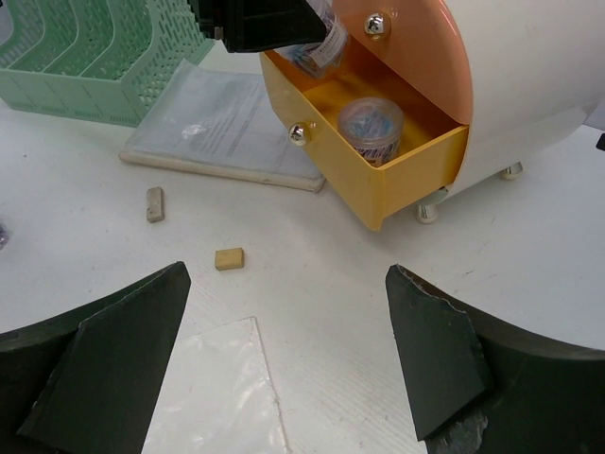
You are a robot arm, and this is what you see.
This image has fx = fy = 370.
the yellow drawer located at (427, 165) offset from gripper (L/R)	0.11 m right
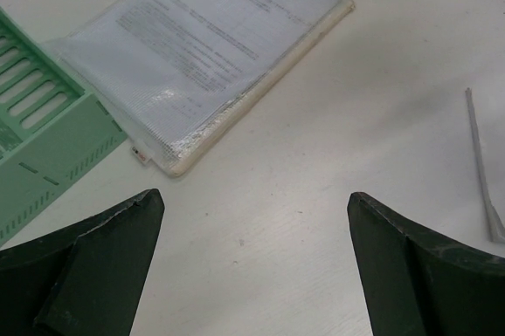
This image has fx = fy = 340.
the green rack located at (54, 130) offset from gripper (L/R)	0.18 m left
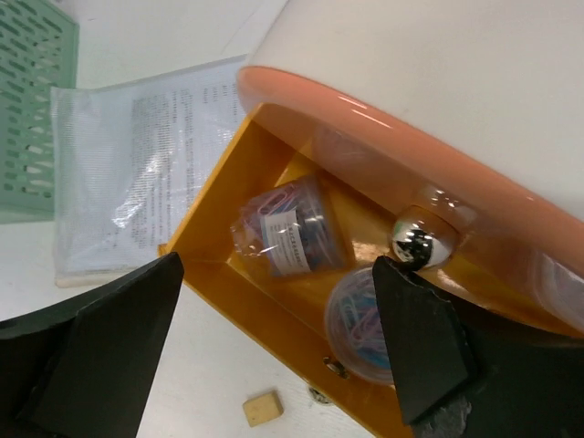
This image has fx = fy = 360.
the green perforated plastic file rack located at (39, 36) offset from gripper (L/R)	0.29 m left
